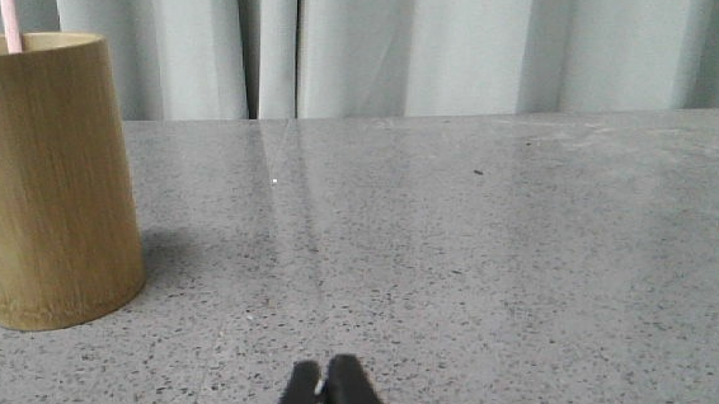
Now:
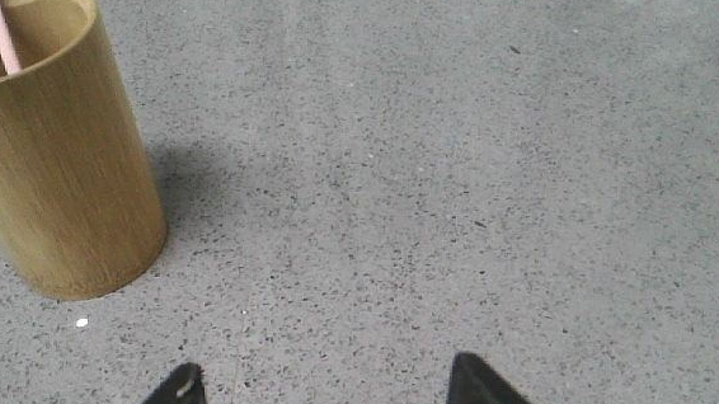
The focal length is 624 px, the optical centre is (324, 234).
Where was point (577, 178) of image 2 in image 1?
[547, 242]
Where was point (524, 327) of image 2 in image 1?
[509, 339]
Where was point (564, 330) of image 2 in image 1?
[551, 341]
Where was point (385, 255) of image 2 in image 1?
[363, 294]
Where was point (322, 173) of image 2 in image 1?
[301, 243]
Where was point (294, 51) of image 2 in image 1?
[279, 176]
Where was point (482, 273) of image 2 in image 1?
[462, 304]
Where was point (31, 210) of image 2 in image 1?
[14, 200]
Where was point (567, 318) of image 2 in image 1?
[552, 332]
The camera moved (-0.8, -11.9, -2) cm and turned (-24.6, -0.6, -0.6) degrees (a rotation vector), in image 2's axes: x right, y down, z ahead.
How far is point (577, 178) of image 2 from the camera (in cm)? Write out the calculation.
Match in image 1: (547, 242)
Lens distortion: small
Corrected for the turn = (547, 242) rotated by (24.6, 0.6, 0.6) degrees = (577, -40)
Disparity in y = -40 - 178 = -218 px
Pixels from centre = -40 - 234 = -274 px
Depth = (focal length * move down - pixels from centre * move ahead) / disparity = (624 * (-11.9) - (-274) * (-2)) / (-218) = (-7425.6 - 548) / (-218) = -7973.6 / (-218) = 36.6 cm
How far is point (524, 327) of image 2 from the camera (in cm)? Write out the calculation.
Match in image 1: (509, 339)
Lens distortion: small
Corrected for the turn = (509, 339) rotated by (24.6, 0.6, 0.6) degrees = (520, 68)
Disparity in y = 68 - 327 = -259 px
Pixels from centre = 68 - 234 = -166 px
Depth = (focal length * move down - pixels from centre * move ahead) / disparity = (624 * (-11.9) - (-166) * (-2)) / (-259) = (-7425.6 - 332) / (-259) = -7757.6 / (-259) = 30.0 cm
